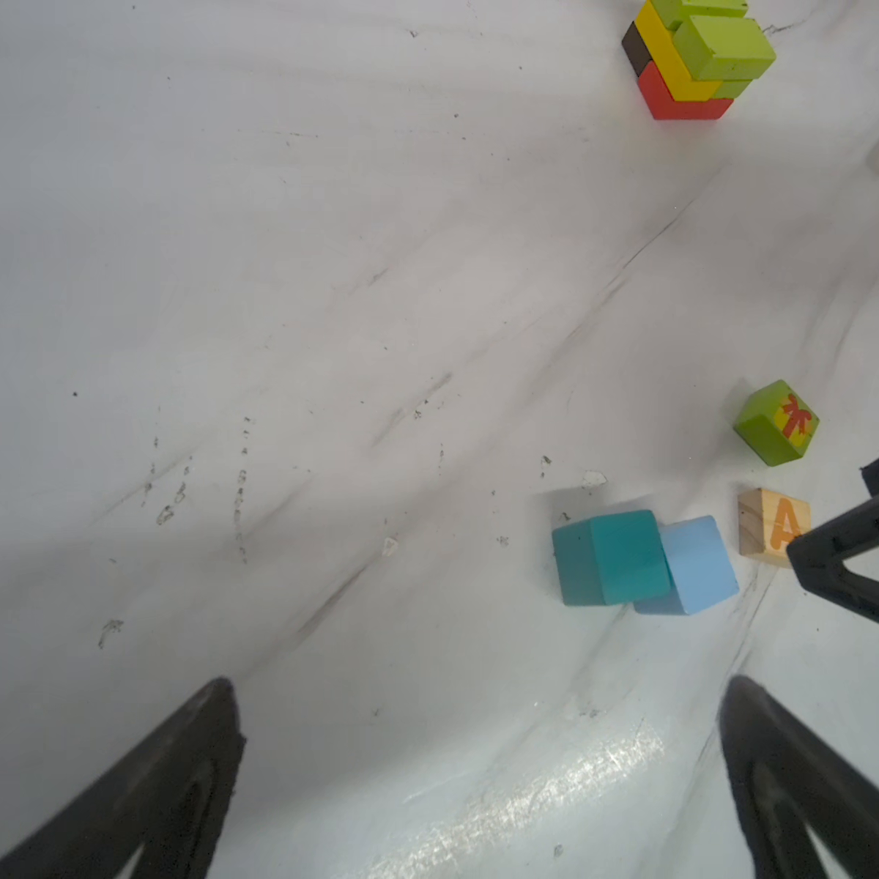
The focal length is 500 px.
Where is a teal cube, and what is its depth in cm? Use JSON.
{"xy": [613, 569], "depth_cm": 17.9}
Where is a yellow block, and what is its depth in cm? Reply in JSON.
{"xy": [686, 89], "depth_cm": 30.1}
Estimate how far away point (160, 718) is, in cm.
14.9
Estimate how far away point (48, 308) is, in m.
0.17
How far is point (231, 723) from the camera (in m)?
0.09
